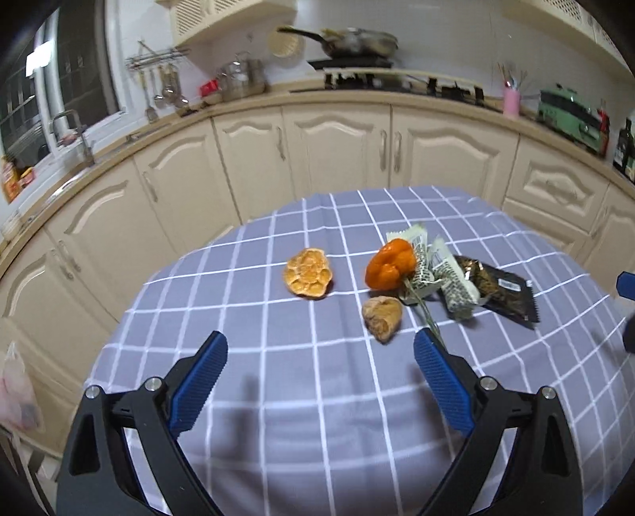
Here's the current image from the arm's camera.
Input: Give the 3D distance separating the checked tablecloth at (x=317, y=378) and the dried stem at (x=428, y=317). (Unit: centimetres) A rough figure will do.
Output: ~8 centimetres
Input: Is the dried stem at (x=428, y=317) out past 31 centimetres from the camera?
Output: nope
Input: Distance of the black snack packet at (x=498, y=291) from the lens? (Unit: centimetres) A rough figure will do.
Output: ~15 centimetres
